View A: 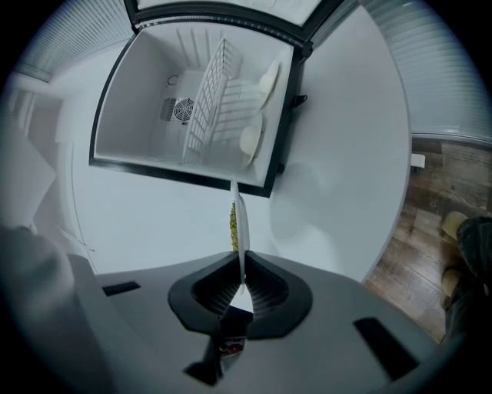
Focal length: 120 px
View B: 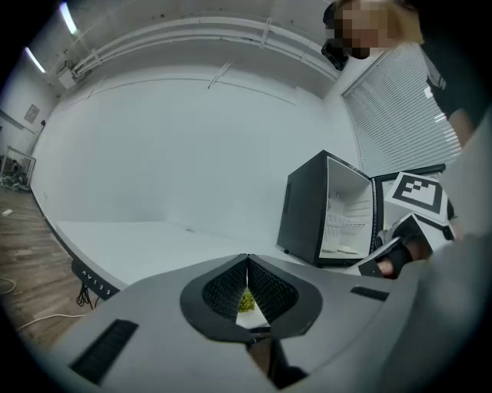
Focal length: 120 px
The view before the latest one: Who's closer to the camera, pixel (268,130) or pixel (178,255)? pixel (268,130)
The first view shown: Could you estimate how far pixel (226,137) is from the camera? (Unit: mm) 390mm
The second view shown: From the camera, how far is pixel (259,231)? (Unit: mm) 714mm
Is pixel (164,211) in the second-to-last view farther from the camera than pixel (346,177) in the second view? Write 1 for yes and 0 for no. 1
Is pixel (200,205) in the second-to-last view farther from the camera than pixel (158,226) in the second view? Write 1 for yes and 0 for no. 1
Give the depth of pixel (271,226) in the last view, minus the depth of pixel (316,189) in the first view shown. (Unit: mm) 557mm
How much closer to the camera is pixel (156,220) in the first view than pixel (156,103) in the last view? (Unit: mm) 224mm
